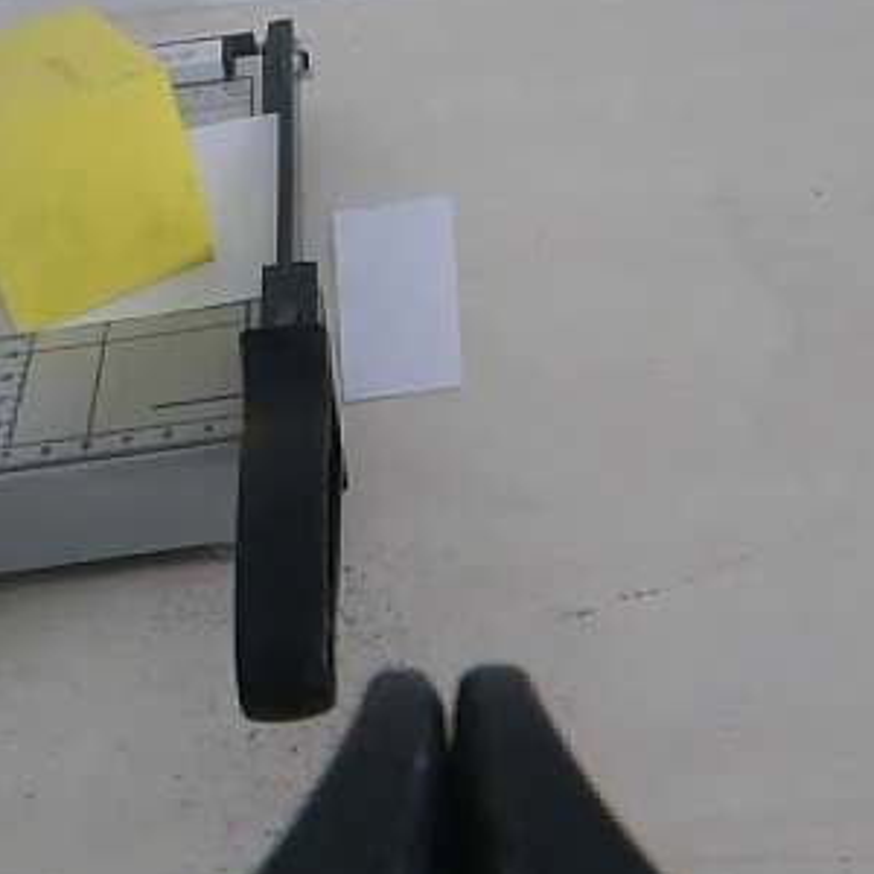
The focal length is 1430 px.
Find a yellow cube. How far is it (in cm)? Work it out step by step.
Pixel: (53, 164)
Endpoints: (13, 26), (105, 303)
Apparent span = √((105 − 13)² + (303 − 26)²) = 292 px
Real span ≈ 8.2 cm
Distance from the camera = focal length × real span / apparent span = 1430 × 8.2 / 292 = 40.2 cm
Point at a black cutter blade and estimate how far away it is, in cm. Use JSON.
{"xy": [286, 476], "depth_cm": 27.7}
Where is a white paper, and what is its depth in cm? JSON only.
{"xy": [397, 295], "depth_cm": 45.6}
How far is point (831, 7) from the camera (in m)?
0.583
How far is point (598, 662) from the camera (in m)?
0.332
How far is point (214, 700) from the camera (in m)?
0.336
